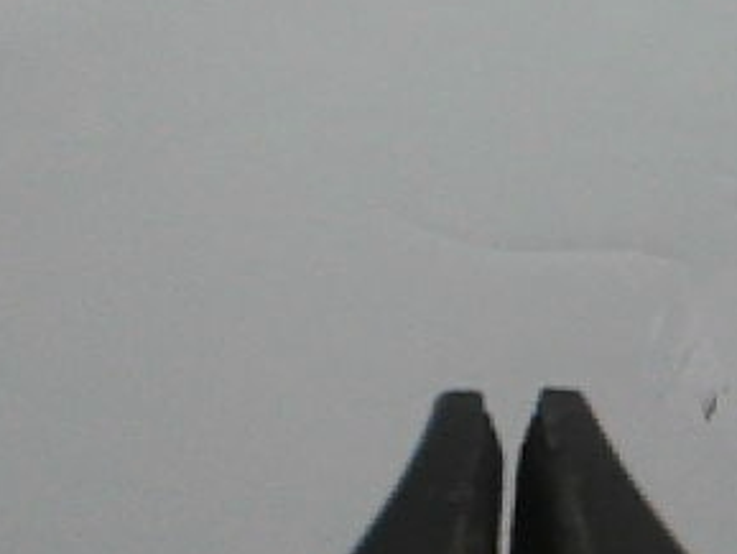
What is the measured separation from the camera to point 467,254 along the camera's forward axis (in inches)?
9.63

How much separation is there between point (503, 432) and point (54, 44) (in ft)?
0.542

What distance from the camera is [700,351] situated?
24.4cm

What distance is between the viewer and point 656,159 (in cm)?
23.6

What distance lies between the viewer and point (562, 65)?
0.766 ft

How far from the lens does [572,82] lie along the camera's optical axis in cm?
23.4

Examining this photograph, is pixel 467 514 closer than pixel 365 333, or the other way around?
pixel 467 514

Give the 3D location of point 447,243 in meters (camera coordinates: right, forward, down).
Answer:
(0.015, 0.245, -0.006)

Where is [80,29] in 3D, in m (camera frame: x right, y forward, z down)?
(-0.054, 0.241, -0.047)

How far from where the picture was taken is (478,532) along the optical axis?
8.9 centimetres

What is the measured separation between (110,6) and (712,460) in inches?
5.73

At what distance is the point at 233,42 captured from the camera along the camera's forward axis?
0.783 ft

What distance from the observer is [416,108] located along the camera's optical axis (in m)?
0.239

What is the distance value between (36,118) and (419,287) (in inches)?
3.12

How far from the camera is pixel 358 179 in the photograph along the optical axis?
0.243m

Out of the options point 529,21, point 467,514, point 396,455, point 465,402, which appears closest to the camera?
point 467,514

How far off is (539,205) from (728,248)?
0.038 metres

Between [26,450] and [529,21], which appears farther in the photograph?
[26,450]

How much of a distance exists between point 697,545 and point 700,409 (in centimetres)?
2.8

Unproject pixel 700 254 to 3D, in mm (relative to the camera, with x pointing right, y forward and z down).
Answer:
(64, 239, -4)

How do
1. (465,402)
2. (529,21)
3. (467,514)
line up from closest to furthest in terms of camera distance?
(467,514) < (465,402) < (529,21)

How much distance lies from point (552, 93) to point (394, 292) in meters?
0.050
